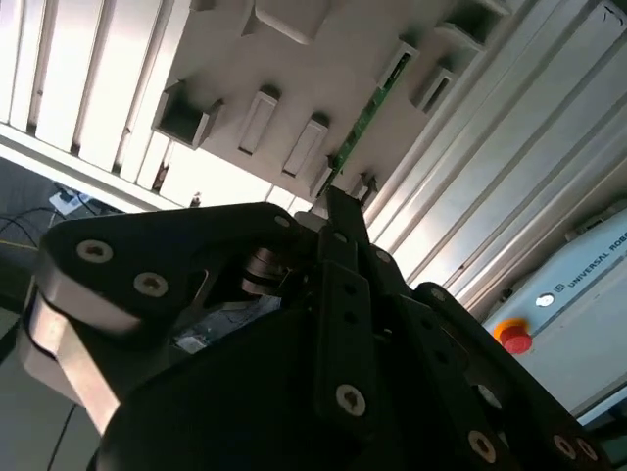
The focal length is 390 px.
> I want to know how far the spot at (93, 213) is from the camera.
Roughly 131.6cm
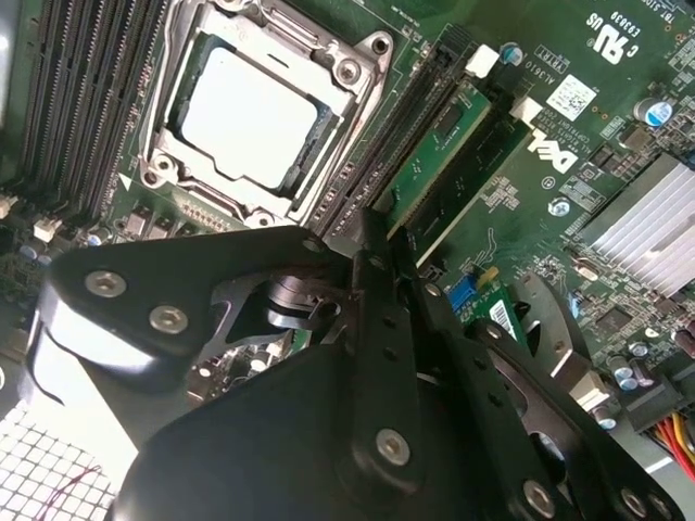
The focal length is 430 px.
> I want to know how far the spot at (519, 447) is from the camera.
Roughly 7.6cm
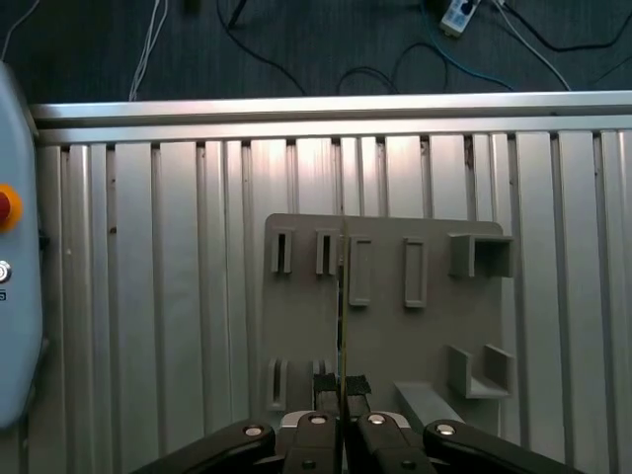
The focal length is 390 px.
> I want to know how far the spot at (29, 91) is from the camera.
Roughly 119.7cm
